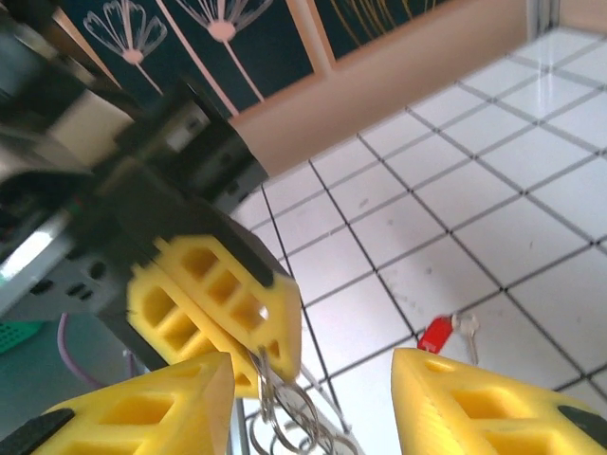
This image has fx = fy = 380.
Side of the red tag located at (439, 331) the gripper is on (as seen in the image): left
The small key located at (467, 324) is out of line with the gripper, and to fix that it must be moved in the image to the left.
